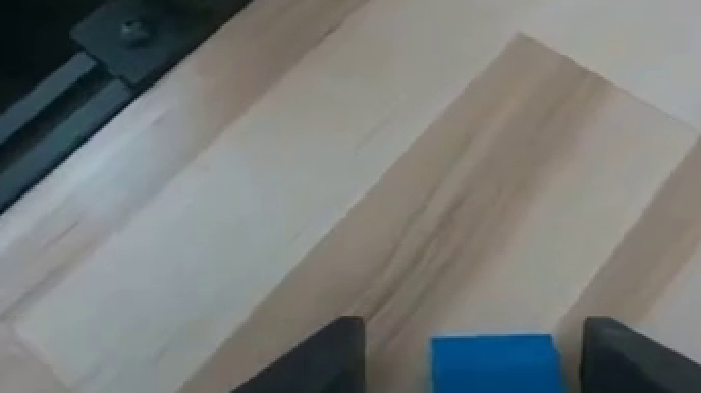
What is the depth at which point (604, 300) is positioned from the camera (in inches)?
3.97

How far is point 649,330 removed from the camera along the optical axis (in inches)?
3.85

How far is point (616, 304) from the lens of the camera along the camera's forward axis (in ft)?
0.329

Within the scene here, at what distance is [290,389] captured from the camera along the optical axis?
7.6 cm

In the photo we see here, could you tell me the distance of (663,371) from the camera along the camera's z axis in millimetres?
79

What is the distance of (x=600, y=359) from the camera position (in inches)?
3.62

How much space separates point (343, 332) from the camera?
0.094 metres
